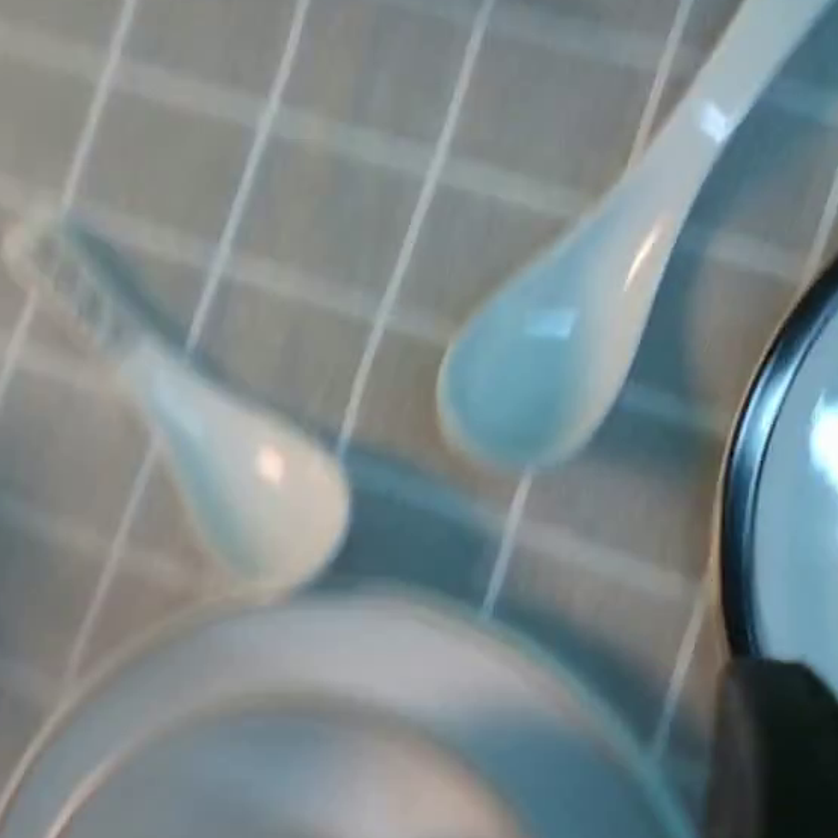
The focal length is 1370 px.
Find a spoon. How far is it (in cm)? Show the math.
Position in the image: (538, 363)
Opposite edges: (468, 456), (828, 5)
Span in the image = sqrt((828 - 468)**2 + (456 - 5)**2) = 577 px
Real span ~ 13.4 cm
Distance = focal length * real span / span in the image = 1370 * 13.4 / 577 = 31.8 cm
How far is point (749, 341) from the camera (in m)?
0.315
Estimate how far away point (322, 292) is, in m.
0.339
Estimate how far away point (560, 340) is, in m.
0.323
